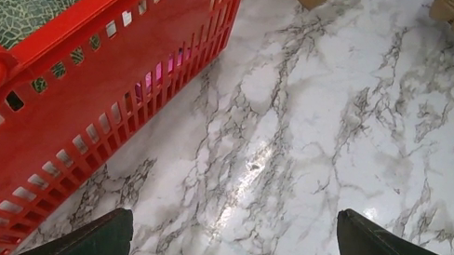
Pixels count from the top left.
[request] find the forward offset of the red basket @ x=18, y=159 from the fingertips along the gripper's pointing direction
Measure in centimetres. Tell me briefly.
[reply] 10cm ahead.
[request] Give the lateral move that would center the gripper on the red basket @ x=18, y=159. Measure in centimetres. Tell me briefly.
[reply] About 16cm left.
